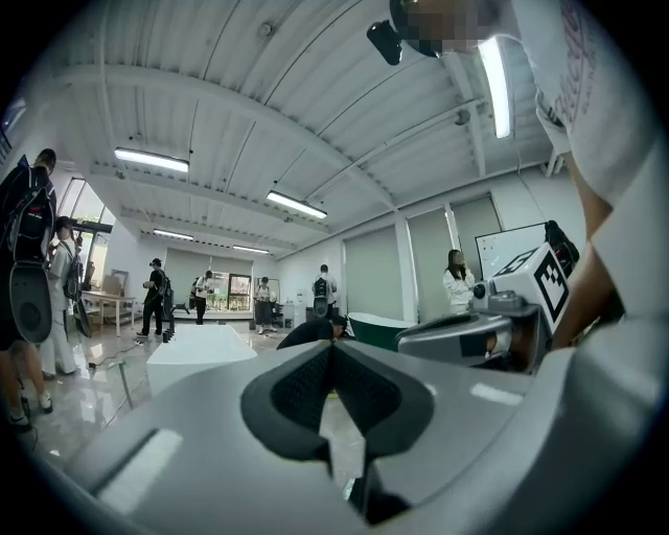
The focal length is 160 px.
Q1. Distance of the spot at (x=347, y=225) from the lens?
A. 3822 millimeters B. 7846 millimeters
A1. A.

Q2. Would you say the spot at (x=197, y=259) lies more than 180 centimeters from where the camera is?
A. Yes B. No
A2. A.

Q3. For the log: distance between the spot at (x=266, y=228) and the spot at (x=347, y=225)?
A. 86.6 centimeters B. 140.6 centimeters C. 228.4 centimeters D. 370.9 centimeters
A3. C.

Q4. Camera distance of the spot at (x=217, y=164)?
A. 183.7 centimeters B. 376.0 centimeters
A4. A.

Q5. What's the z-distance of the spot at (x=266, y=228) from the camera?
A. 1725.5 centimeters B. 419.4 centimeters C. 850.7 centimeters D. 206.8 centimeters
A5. B.

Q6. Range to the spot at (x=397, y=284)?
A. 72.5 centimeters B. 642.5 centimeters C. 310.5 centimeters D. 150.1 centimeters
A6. C.

